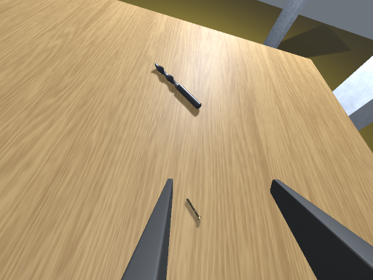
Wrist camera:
Taking the spot at [186, 177] as the closer one, how much farther is the spot at [107, 62] in centimetres? Leave out the unit. -> 9.4
Pick the farther one: the spot at [6, 87] or the bolt at pixel [195, 212]. -> spot at [6, 87]
Estimate the distance from the camera to the spot at [71, 119]. Report lengths in centimetres. Leave out the unit. -> 23.4
What is the Euclidean distance between the bolt at pixel [195, 212] and the spot at [217, 216] in centimetres? Leave out the unit. -> 2.8
Depth check: which is nearer the camera, the spot at [153, 28] or the spot at [217, 216]? -> spot at [217, 216]
is the spot at [74, 234] further away than 10 centimeters from cam -> yep
How far is the spot at [74, 234] from the spot at [71, 119] in centimetres? Leave out the unit. -> 14.3
